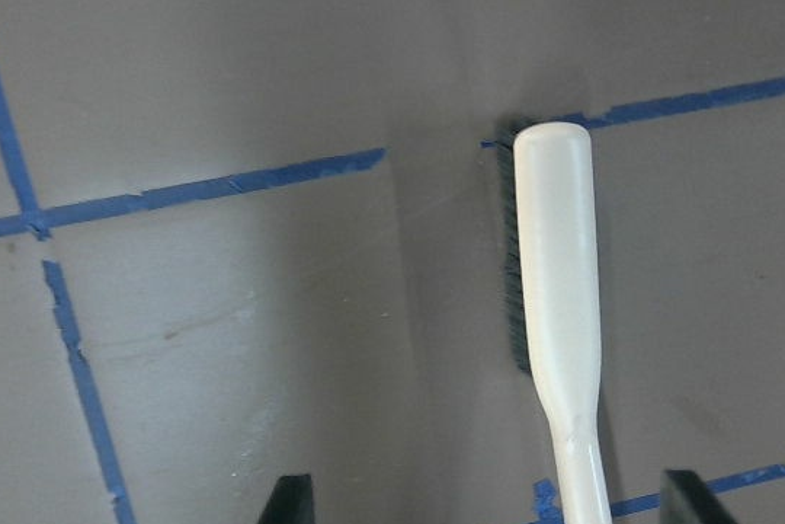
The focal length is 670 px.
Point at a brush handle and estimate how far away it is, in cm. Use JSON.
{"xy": [554, 195], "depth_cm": 35.3}
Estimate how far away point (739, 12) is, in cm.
42.0
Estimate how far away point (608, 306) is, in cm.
44.1
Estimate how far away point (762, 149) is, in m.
0.437
